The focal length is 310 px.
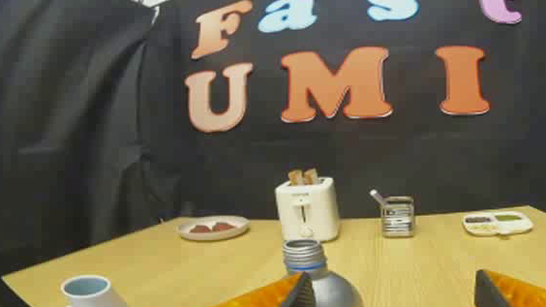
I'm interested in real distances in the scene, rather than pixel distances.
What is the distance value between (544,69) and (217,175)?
1.153 metres

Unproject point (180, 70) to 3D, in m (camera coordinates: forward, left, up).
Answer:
(1.181, 0.397, 0.369)

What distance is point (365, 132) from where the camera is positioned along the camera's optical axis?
880 millimetres

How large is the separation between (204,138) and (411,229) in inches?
31.04

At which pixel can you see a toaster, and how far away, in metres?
(306,208), 0.664 metres

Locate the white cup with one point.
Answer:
[95,301]

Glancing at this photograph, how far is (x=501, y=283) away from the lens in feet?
0.317

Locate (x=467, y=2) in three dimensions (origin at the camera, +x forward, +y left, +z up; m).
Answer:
(0.738, -0.561, 0.574)

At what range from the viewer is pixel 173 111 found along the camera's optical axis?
3.876 feet

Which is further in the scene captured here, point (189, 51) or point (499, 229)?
point (189, 51)

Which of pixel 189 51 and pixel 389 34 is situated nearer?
pixel 389 34

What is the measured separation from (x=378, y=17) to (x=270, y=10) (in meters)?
0.390

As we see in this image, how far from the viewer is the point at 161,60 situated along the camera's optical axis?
119.8cm

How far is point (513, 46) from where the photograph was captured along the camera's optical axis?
678 millimetres

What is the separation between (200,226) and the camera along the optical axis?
83.9 cm

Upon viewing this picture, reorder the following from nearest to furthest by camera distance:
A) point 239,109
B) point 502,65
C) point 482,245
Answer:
1. point 482,245
2. point 502,65
3. point 239,109

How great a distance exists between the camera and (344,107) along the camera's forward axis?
907mm

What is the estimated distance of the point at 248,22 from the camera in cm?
105.8

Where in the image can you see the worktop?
(434, 291)

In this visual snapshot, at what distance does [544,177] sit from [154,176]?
4.540 ft
